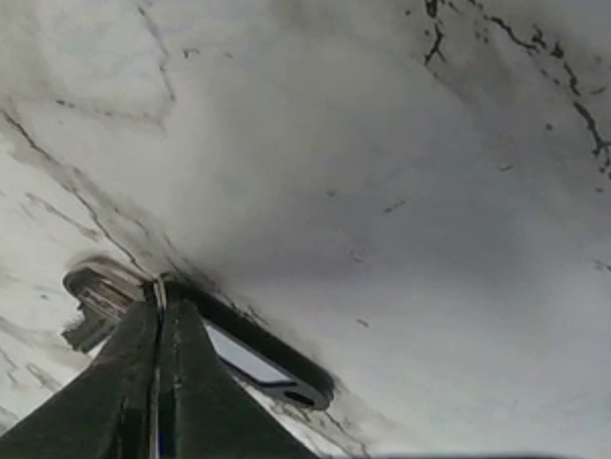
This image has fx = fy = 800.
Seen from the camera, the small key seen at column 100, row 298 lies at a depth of 6.5 inches.
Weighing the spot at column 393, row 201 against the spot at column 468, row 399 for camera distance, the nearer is the spot at column 393, row 201.
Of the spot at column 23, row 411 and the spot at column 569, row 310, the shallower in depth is the spot at column 569, row 310.
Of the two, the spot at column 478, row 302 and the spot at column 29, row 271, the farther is the spot at column 29, row 271.
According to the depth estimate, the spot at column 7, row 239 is 6.4 inches from the camera.
